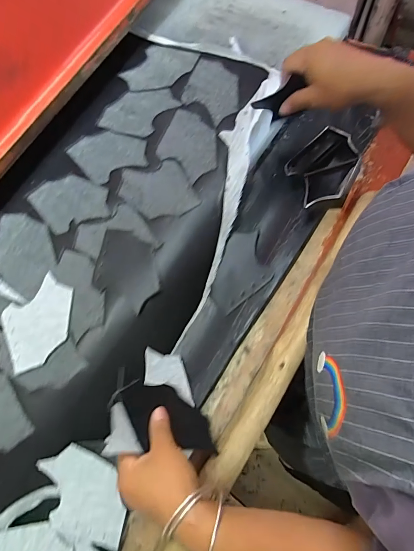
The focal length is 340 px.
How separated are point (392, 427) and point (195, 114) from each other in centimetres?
55.0

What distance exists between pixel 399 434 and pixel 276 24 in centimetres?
68.2

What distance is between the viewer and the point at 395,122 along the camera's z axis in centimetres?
39.2

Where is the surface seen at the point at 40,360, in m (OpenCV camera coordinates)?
(-0.238, 0.121, 0.486)

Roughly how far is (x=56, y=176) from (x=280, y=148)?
1.272 feet

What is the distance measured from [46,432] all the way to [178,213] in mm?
364

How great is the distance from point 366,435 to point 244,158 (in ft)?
1.451

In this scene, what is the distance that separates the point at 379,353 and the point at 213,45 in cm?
62.1

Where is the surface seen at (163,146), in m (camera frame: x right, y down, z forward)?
(-0.073, -0.218, 0.576)

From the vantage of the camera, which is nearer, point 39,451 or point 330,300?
point 330,300

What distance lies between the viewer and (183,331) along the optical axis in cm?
50.7

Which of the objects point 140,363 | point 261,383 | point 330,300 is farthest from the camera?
point 140,363

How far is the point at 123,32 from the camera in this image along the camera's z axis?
58.4 cm

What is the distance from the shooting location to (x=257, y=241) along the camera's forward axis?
1.773 feet

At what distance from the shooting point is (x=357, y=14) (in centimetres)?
161.3

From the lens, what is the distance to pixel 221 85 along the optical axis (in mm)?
594

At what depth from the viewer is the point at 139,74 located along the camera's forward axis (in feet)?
2.066

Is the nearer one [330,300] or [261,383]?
[330,300]

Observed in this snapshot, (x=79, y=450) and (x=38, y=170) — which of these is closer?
(x=79, y=450)

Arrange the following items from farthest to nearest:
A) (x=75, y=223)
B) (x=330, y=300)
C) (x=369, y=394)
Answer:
(x=75, y=223) > (x=330, y=300) > (x=369, y=394)

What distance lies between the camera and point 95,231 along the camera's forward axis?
0.542 m

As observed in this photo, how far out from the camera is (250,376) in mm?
469

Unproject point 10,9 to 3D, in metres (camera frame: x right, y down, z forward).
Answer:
(-0.262, -0.355, 0.456)
